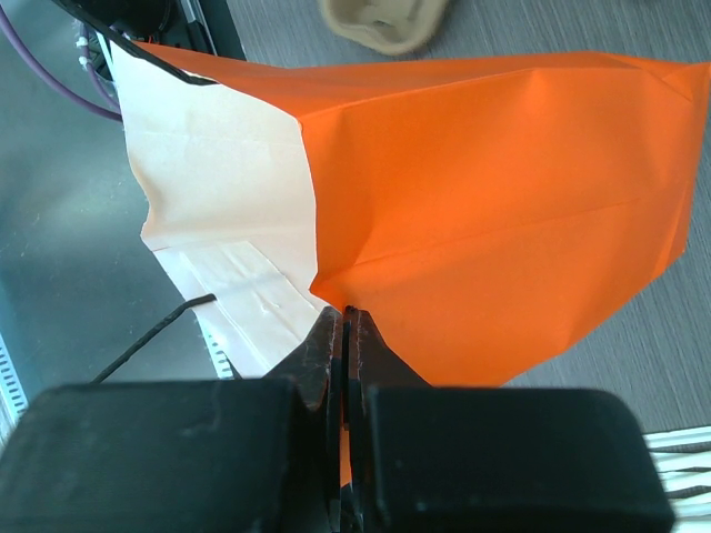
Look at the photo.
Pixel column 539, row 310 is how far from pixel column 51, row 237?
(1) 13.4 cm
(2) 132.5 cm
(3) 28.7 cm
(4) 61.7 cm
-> 4
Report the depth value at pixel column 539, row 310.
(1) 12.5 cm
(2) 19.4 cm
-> 2
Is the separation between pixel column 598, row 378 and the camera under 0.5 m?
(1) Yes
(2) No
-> 1
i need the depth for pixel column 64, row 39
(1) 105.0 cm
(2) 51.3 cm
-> 2
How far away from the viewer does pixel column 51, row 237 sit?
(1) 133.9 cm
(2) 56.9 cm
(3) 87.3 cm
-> 2
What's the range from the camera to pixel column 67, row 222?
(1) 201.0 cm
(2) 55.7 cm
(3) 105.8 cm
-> 2
